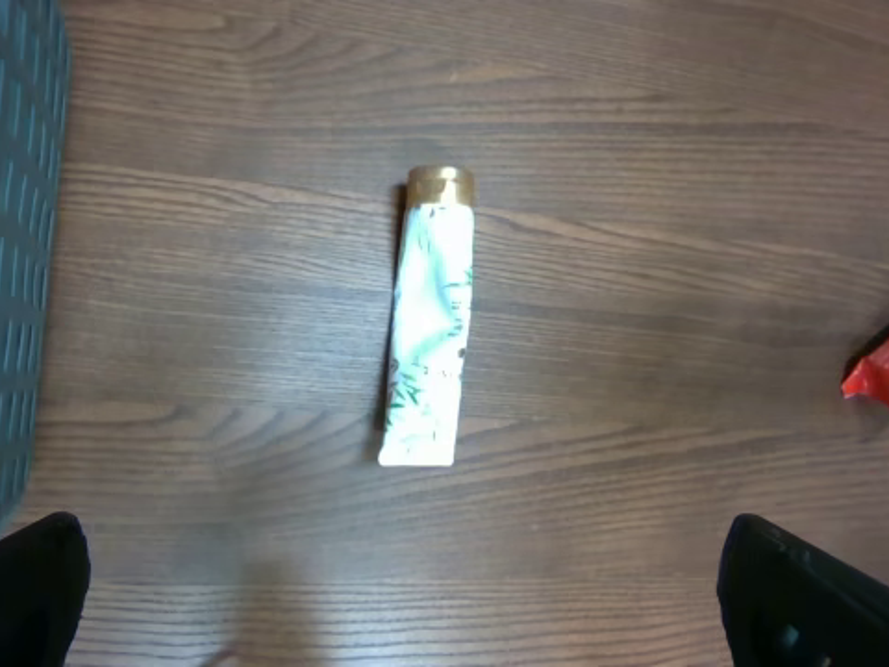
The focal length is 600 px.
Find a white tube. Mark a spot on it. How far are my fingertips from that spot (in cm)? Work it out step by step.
Where the fingertips would meet: pixel (387, 548), depth ≈ 9.5 cm
White tube: pixel (434, 278), depth ≈ 41.9 cm
Forward = object depth − fingertip depth = 41.9 − 9.5 = 32.4 cm
Right of the fingertips ≈ 2.9 cm
Down from the fingertips ≈ -7.3 cm
Straight-line distance = √(forward² + right² + down²) = √(32.4² + 2.9² + (-7.3)²) = 33.3 cm
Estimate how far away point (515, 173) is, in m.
0.48
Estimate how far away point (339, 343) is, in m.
0.44
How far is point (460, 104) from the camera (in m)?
0.47
